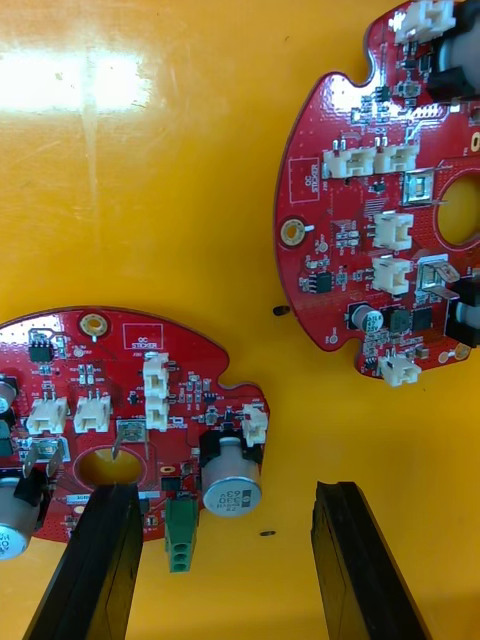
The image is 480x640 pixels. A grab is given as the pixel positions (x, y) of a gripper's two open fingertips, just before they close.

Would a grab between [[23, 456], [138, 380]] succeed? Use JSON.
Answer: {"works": false, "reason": "blocked"}

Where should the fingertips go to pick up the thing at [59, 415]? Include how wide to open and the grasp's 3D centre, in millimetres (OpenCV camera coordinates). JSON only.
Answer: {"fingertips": [[46, 346], [75, 469]], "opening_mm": 40, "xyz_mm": [-44, 27, 102]}

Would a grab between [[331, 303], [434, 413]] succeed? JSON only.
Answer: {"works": false, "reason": "blocked"}

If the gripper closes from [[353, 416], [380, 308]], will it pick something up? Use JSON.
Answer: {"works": false, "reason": "blocked"}

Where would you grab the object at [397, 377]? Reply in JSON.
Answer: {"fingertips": [[332, 373], [450, 351]]}

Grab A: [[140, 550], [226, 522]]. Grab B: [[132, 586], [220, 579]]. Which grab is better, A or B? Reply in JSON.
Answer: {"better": "A", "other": "misses"}

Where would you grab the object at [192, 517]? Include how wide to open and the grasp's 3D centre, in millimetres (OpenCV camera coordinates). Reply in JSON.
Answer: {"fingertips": [[130, 535], [226, 526]], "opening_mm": 31, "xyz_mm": [-17, 72, 127]}

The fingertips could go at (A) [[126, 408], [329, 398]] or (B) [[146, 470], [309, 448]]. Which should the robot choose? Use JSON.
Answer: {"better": "B", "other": "slips"}

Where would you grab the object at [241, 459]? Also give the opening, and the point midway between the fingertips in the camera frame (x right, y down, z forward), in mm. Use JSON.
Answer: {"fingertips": [[131, 462], [321, 445]], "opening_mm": 56, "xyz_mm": [0, 42, 114]}

